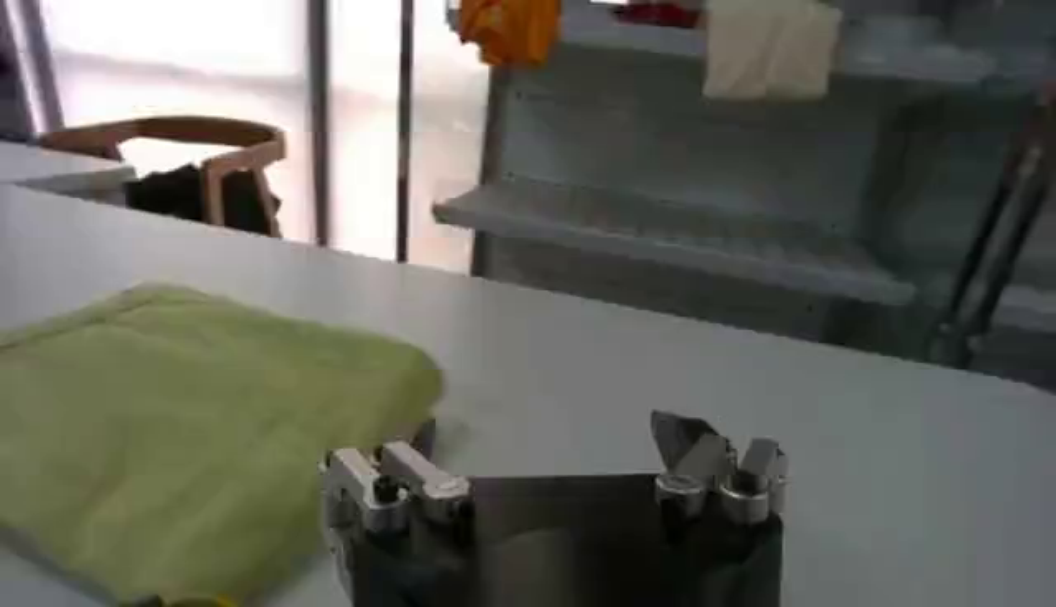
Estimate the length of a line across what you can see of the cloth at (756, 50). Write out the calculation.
True size ≈ 19.1 cm
Edge pixels: (708, 50), (834, 50)
Size in pixels = 834 − 708 = 126 px
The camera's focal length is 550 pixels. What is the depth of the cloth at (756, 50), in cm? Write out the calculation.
Depth = focal length × true size / size in pixels = 550 × 19.1 / 126 = 83.4 cm
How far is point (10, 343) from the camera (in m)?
0.35
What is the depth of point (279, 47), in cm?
185.0
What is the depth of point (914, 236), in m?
1.19
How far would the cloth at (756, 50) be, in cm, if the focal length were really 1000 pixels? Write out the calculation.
Depth = focal length × true size / size in pixels = 1000 × 19.1 / 126 = 151.6 cm
